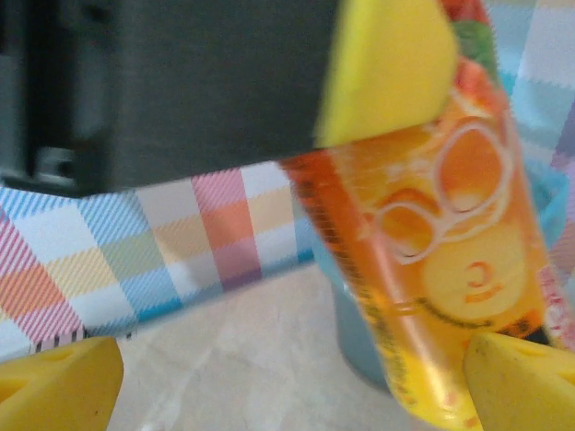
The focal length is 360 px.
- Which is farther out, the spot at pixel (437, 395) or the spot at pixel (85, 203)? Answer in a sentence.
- The spot at pixel (85, 203) is the farther one.
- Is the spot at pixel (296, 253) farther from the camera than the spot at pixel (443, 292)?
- yes
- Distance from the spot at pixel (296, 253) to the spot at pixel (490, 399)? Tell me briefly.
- Best guess: 71.2 cm.
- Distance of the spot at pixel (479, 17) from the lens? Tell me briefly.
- 8.1 cm or so.
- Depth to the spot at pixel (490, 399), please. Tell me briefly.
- Estimated at 8.2 cm.
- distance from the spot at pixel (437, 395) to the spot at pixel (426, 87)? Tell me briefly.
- Straight line: 8.4 cm.
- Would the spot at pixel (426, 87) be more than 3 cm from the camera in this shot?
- yes
